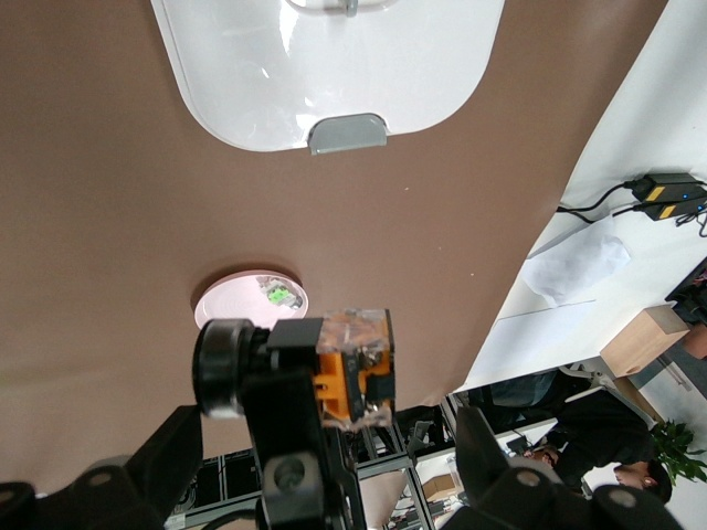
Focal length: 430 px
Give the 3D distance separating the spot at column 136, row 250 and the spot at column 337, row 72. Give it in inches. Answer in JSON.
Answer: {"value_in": 15.4}
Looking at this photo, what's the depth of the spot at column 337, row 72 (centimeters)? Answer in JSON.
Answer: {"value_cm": 30.5}
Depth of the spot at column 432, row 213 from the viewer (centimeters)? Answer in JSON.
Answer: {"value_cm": 66.4}
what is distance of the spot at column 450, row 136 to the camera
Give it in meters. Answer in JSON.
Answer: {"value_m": 0.561}
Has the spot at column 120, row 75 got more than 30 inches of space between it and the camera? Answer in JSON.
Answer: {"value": false}
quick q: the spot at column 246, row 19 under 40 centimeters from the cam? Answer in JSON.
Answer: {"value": true}
